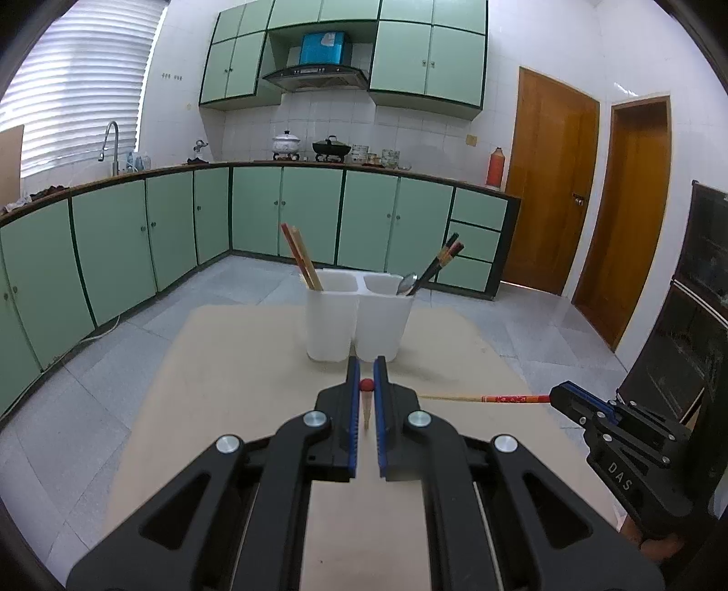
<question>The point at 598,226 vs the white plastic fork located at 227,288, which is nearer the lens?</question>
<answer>No white plastic fork in view, so I can't say.</answer>
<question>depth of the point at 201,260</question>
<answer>180 centimeters</answer>
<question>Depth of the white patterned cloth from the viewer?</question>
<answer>This photo doesn't show any white patterned cloth.</answer>
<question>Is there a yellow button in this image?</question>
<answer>no</answer>
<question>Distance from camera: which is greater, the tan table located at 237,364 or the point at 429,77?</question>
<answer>the point at 429,77</answer>
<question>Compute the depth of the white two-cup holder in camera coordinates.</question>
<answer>39 centimeters</answer>
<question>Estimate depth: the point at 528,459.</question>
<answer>5 centimeters</answer>
